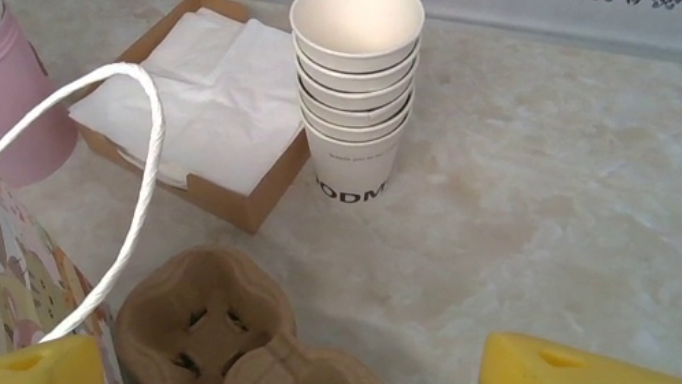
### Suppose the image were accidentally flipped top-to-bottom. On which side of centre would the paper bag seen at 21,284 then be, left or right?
Left.

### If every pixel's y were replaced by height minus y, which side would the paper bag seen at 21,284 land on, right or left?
Left.

